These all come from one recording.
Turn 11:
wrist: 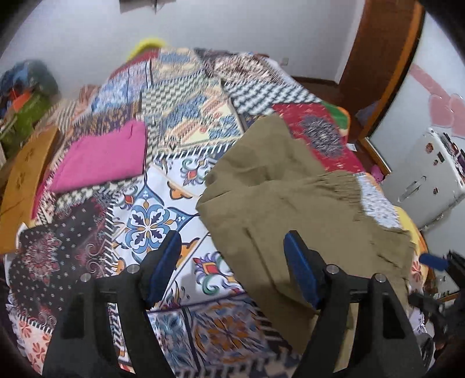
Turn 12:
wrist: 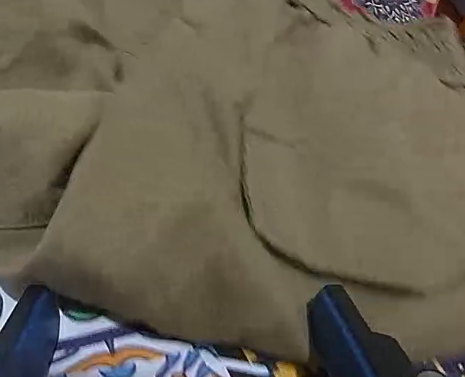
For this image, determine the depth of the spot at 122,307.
11.1 centimeters
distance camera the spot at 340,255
12.5 centimeters
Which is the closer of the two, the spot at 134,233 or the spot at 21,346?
the spot at 21,346
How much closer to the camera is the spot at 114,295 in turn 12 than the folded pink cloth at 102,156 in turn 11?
17.8 centimeters
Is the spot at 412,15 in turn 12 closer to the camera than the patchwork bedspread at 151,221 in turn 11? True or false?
false
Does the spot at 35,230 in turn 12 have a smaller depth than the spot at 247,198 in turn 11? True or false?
true
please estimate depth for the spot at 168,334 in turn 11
11.7 centimeters
